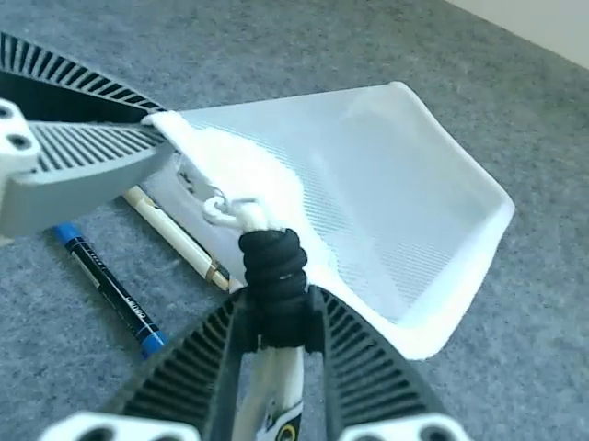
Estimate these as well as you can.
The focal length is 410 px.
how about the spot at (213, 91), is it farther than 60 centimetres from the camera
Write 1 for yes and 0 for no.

0

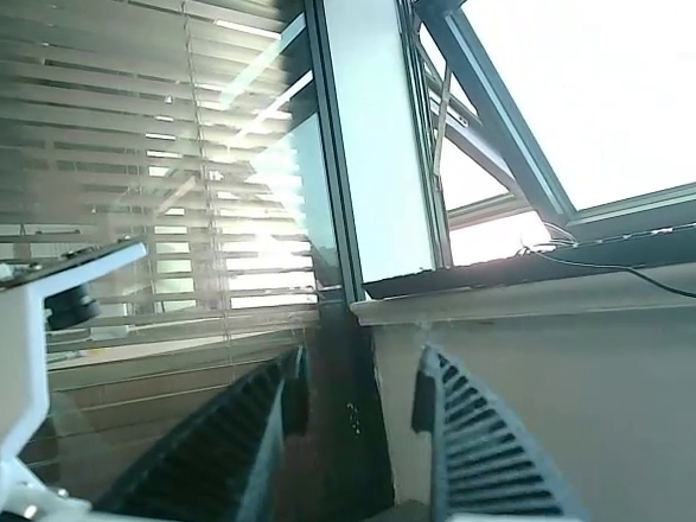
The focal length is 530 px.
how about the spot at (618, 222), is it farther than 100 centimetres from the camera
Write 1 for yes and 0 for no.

0

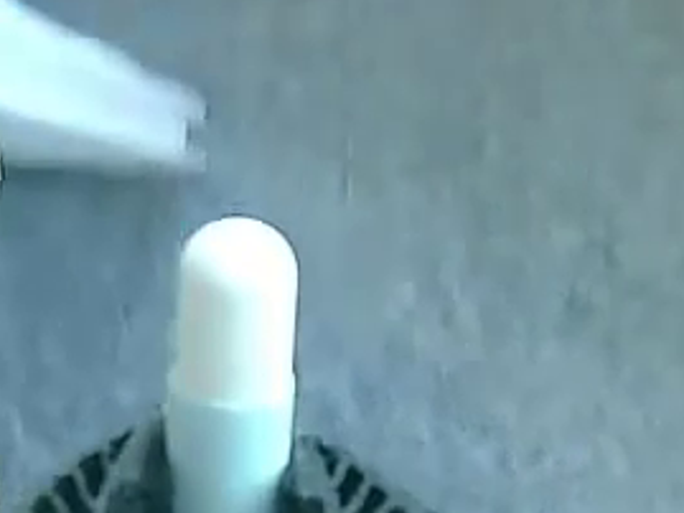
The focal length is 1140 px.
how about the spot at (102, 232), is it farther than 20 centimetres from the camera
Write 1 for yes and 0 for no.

1

